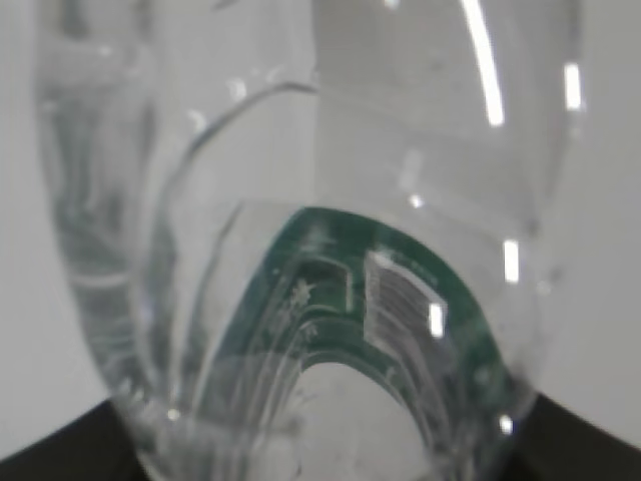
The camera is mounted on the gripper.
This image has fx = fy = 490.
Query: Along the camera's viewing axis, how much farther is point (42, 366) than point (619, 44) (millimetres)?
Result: 121 millimetres
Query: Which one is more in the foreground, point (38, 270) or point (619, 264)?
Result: Point (619, 264)
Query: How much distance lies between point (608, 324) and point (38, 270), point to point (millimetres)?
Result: 387 millimetres
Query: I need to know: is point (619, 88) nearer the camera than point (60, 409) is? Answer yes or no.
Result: Yes
